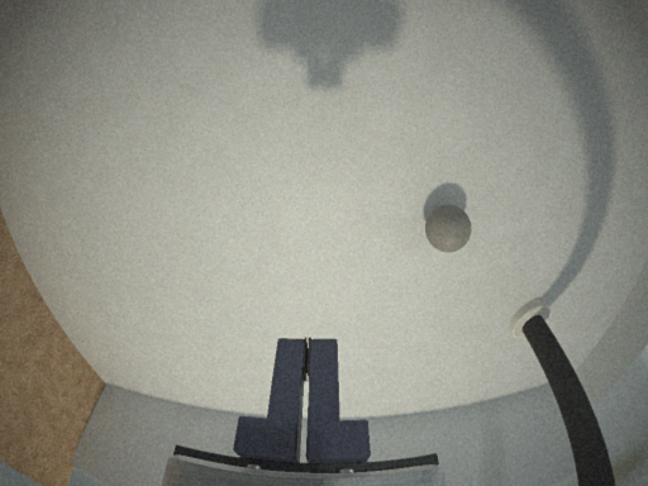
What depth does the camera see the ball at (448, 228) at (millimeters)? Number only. 281
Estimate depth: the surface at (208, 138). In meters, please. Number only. 0.285
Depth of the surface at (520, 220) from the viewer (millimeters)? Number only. 329
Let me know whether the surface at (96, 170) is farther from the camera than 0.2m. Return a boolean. true
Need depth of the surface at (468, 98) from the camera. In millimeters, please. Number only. 254
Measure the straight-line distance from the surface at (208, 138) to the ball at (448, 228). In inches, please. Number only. 11.3
